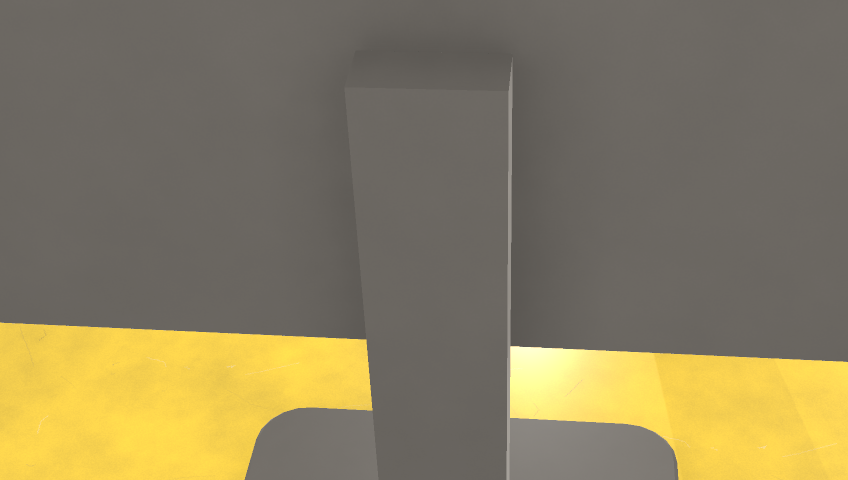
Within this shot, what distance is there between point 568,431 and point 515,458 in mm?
34

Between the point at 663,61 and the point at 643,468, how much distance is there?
0.898 feet

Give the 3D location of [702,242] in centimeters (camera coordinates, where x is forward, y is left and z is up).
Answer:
(47.8, -10.6, -0.1)

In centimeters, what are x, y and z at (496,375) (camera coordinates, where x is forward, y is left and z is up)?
(49.5, -2.9, -5.3)

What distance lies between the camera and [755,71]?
43.1cm

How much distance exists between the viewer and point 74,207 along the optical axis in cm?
50.1

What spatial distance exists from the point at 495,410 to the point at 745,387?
240 mm

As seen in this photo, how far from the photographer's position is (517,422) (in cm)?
66.7

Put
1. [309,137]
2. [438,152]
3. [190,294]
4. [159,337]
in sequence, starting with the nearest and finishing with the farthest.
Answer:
[438,152] < [309,137] < [190,294] < [159,337]

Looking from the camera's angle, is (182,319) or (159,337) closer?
(182,319)

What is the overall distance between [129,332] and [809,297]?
16.51 inches

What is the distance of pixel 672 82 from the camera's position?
437mm

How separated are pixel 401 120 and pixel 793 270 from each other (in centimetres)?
16.7

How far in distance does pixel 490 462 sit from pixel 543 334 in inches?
2.34

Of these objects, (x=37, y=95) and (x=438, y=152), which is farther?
(x=37, y=95)

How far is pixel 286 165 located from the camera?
0.477 m

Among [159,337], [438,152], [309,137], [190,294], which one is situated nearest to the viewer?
[438,152]

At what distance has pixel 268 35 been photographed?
0.443 meters

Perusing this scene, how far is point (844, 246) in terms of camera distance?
1.548 feet

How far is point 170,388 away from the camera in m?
0.712

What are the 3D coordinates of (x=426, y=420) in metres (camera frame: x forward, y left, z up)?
(0.515, -0.001, -0.074)

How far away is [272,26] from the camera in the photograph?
0.441m

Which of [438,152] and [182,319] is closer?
[438,152]
